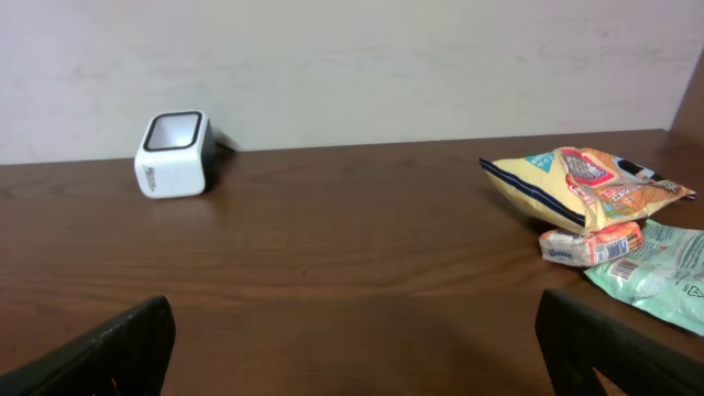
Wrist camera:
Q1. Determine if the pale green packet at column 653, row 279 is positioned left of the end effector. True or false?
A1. False.

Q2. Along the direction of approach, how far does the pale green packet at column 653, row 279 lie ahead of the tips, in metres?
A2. Approx. 0.171 metres.

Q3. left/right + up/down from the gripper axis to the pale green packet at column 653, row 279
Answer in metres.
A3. 0.255 metres right / 0.116 metres down.

